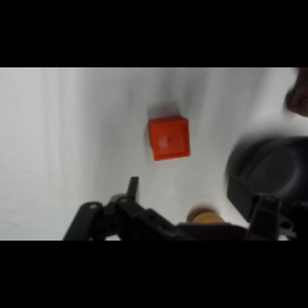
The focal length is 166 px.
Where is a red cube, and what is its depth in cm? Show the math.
Pixel: (169, 136)
Edge pixels: (150, 140), (189, 135)
Span in the image = √((189 - 150)² + (140 - 135)²) = 39 px
True span ≈ 5.8 cm
Depth = focal length × true span / span in the image = 166 × 5.8 / 39 = 24.7 cm
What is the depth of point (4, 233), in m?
0.347
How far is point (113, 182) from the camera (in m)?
0.317
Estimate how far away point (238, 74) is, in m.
0.264
